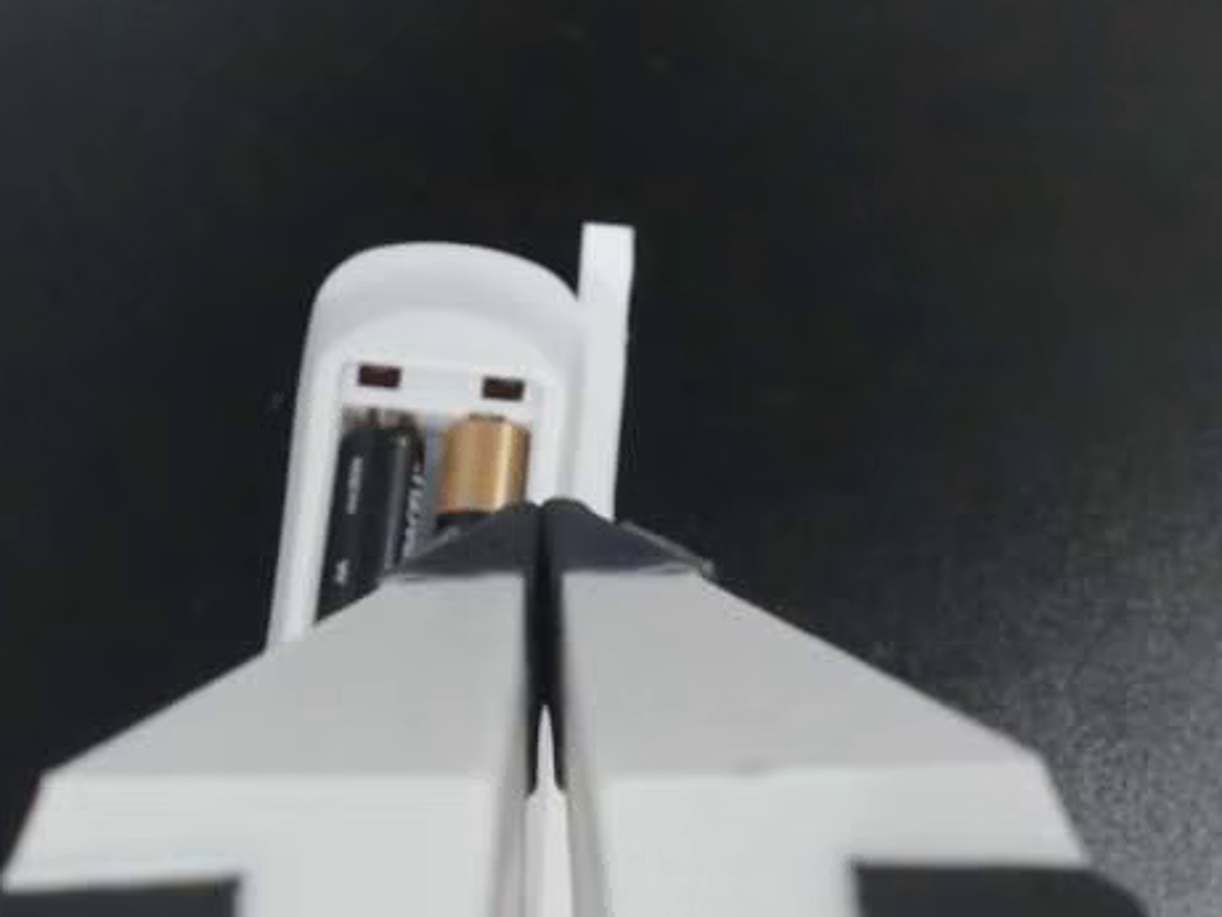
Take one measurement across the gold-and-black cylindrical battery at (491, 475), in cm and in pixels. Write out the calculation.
True span ≈ 1.4 cm
Edges: (441, 472), (526, 478)
Apparent span = √((526 - 441)² + (478 - 472)²) = 85 px
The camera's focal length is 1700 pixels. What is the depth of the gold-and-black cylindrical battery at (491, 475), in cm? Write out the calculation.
Depth = focal length × true span / apparent span = 1700 × 1.4 / 85 = 28.0 cm
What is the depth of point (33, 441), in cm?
29.0
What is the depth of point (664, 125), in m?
0.317
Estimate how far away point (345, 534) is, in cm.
26.4
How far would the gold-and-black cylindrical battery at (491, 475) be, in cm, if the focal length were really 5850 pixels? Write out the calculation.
Depth = focal length × true span / apparent span = 5850 × 1.4 / 85 = 96.4 cm
